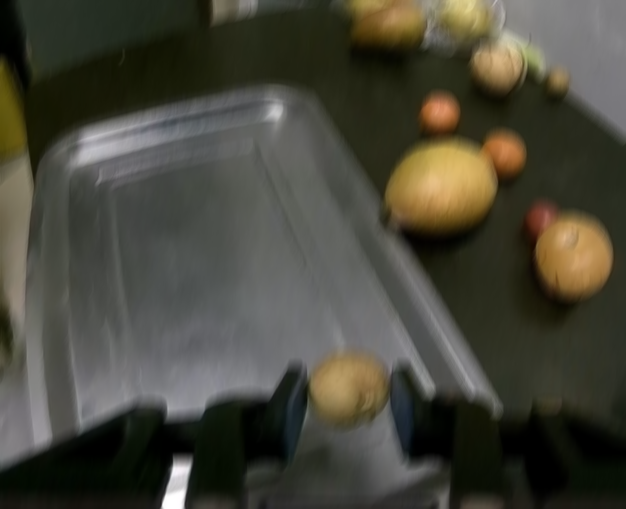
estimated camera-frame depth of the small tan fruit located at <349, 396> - 6 inches
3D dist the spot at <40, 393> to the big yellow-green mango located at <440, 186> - 9 inches
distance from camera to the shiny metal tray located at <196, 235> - 10 inches
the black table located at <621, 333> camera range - 9 inches
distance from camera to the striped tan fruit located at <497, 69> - 14 inches
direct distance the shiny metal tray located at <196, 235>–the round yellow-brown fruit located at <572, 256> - 8 inches
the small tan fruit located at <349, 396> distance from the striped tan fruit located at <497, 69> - 13 inches
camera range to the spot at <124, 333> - 9 inches
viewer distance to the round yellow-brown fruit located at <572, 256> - 9 inches
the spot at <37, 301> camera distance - 8 inches
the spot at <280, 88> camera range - 13 inches
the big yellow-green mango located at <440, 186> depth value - 9 inches
